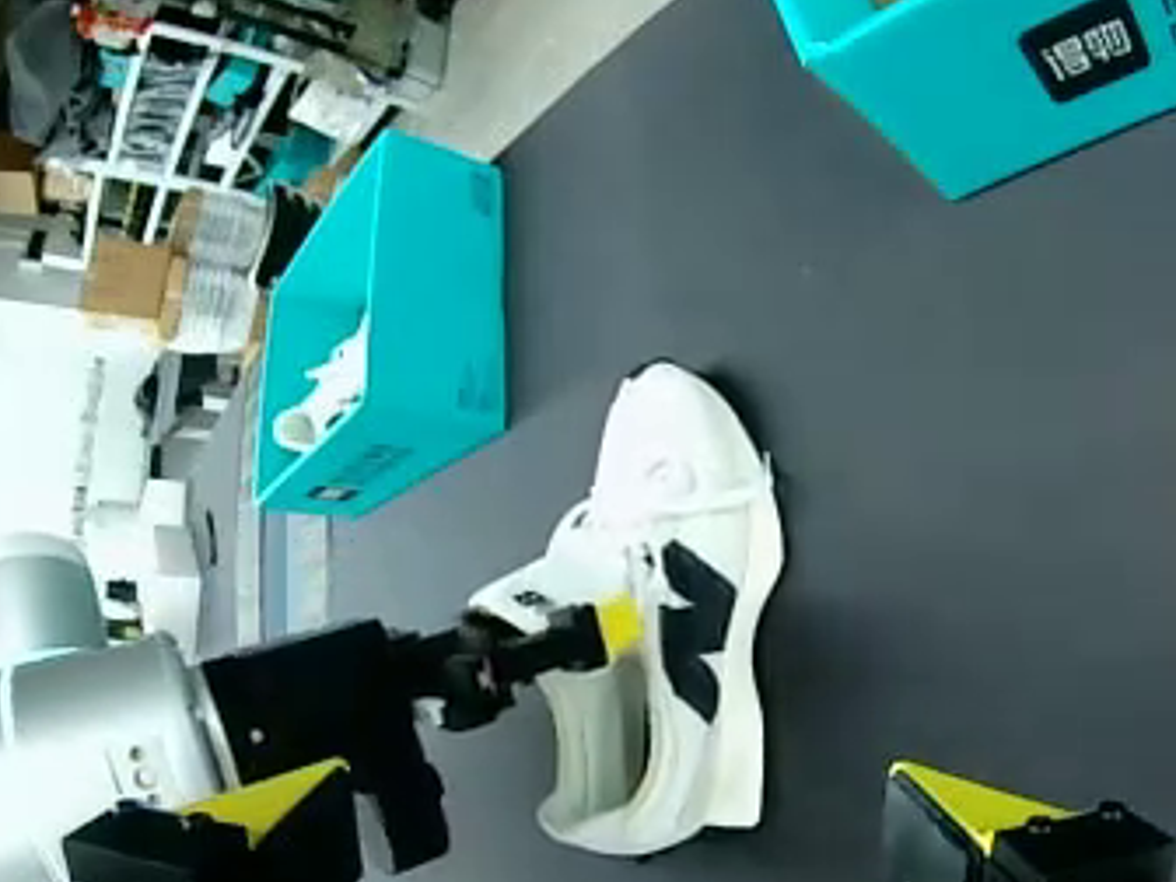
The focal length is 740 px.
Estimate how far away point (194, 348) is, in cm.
256.6
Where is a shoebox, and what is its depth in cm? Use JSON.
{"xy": [400, 260], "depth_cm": 60.3}
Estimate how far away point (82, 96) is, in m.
2.378
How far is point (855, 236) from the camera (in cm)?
39.1
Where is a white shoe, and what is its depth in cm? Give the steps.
Pixel: (680, 530)
Edge pixels: (607, 850), (647, 369)
Size in pixels = √((647 − 607)² + (850 − 369)²) = 483 px
Actual size ≈ 27.9 cm
Distance from the camera = focal length × actual size ÷ size in pixels = 740 × 27.9 ÷ 483 = 42.7 cm
